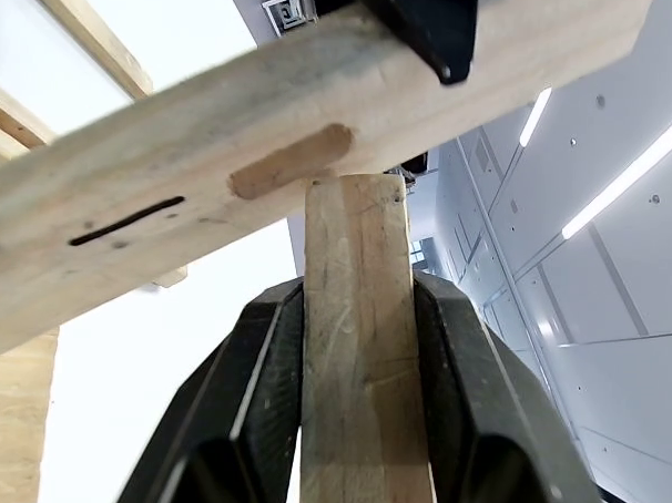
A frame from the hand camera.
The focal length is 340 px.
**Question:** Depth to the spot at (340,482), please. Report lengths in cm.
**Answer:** 6.8 cm

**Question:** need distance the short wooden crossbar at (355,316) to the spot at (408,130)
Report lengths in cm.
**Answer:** 5.6 cm

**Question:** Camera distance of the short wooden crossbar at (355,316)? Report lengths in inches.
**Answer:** 3.2 in

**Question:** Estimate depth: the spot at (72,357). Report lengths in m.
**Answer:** 0.158 m

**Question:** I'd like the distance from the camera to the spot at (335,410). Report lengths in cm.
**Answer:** 7.2 cm

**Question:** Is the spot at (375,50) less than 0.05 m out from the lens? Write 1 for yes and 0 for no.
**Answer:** 0

